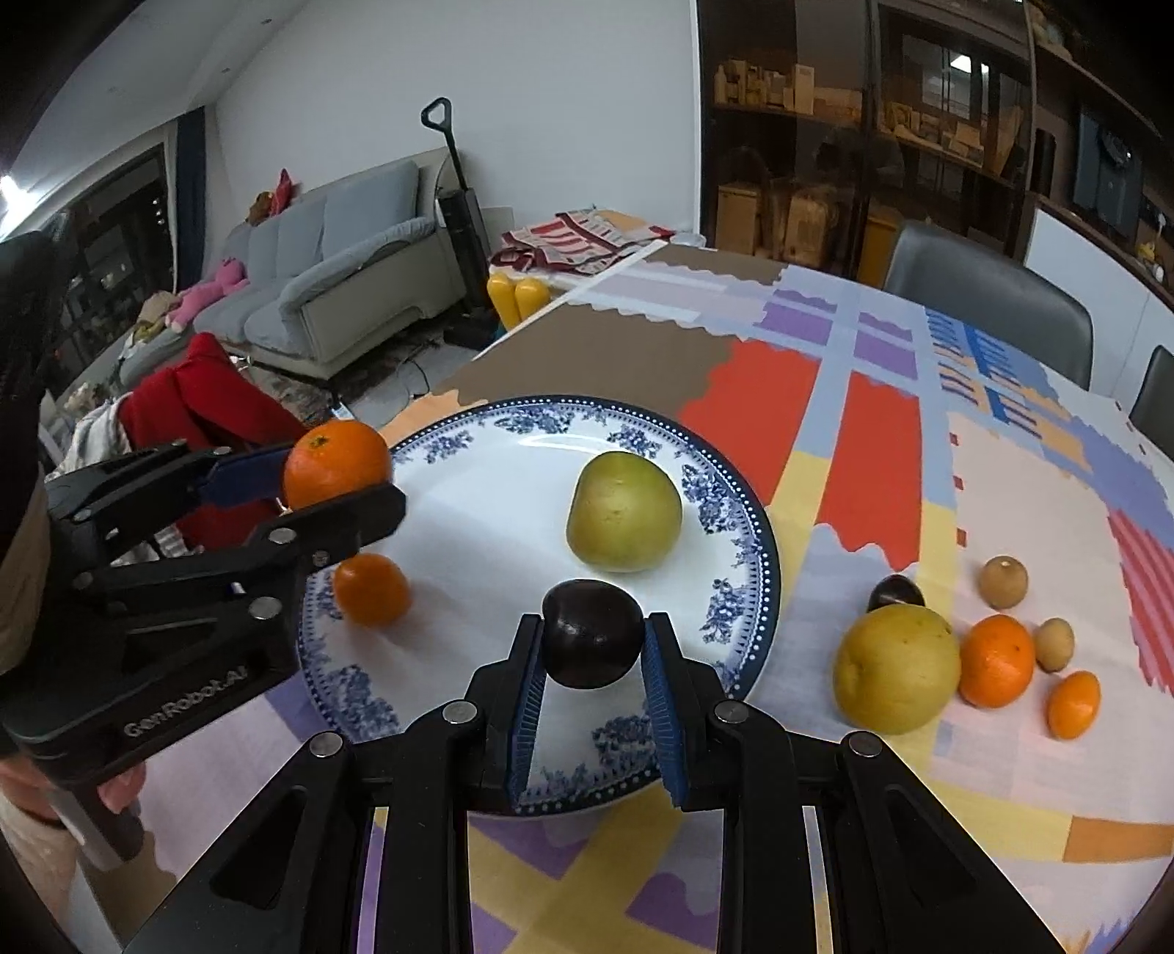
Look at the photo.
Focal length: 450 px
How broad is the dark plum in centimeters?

2.6

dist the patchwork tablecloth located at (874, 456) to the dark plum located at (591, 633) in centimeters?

21.9

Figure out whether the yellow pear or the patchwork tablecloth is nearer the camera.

yellow pear

